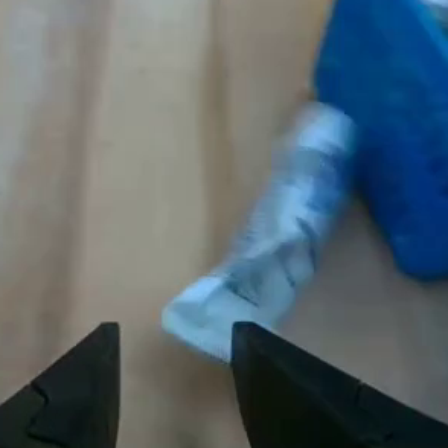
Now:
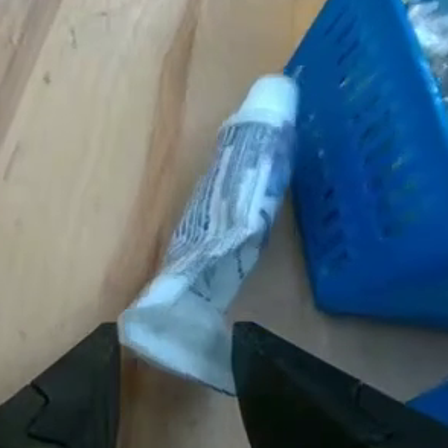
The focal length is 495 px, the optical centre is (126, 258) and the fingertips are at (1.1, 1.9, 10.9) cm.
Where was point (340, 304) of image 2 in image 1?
[426, 268]
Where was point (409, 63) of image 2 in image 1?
[427, 42]
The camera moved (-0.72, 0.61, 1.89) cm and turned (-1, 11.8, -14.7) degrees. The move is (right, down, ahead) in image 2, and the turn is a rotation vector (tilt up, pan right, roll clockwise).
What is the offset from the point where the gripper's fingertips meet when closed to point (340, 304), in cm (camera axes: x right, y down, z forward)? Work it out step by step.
Same point in image 1: (426, 268)
Lens distortion: small
Without the rotation = (426, 268) rotated by (1, -11.8, 14.7) degrees = (291, 315)
Disparity in x = 291 - 340 = -49 px
Pixels from centre = 291 - 126 = 165 px
Depth = (focal length · move right - pixels from centre · move ahead) / disparity = (495 · (-0.72) - 165 · 1.89) / (-49) = (-356.4 - 311.85) / (-49) = -668.25 / (-49) = 13.6 cm
Right of the camera = (x - centre x) · depth / focal length = (340 - 126) · 13.6 / 495 = 5.9 cm
Down from the camera = (y - centre y) · depth / focal length = (304 - 258) · 13.6 / 495 = 1.3 cm
From the fingertips = (right, down, depth) - fingertips = (5.9, 1.3, 13.6) - (1.1, 1.9, 10.9) = (4.8, -0.6, 2.7) cm
Is that point where the fingertips would close? no
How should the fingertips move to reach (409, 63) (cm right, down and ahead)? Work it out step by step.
Same point in image 1: (427, 42)
Lens distortion: small
Without the rotation = (427, 42) rotated by (1, -11.8, 14.7) degrees = (343, 118)
Disparity in x = 343 - 409 = -66 px
Pixels from centre = 343 - 126 = 217 px
Depth = (focal length · move right - pixels from centre · move ahead) / disparity = (495 · (-0.72) - 217 · 1.89) / (-66) = (-356.4 - 410.13) / (-66) = -766.53 / (-66) = 11.6 cm
Right of the camera = (x - centre x) · depth / focal length = (409 - 126) · 11.6 / 495 = 6.6 cm
Down from the camera = (y - centre y) · depth / focal length = (63 - 258) · 11.6 / 495 = -4.6 cm
From the fingertips = (right, down, depth) - fingertips = (6.6, -4.6, 11.6) - (1.1, 1.9, 10.9) = (5.5, -6.5, 0.7) cm
Is that point where the fingertips would close? no
